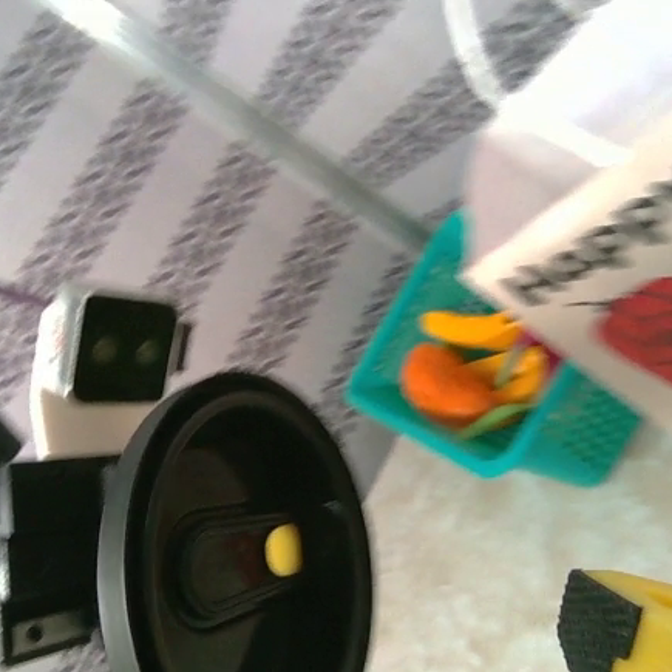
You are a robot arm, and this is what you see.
so is the black lid at 223,648 left of the tool tip or what
Return a boolean.
True
What vertical jog, in the end effector's frame, puts the fingertips in line with the black lid at 223,648?
Down by 0.049 meters.
Would the gripper still be short of the black lid at 223,648 after advancing 0.02 meters in the direction it points? Return a boolean.
True
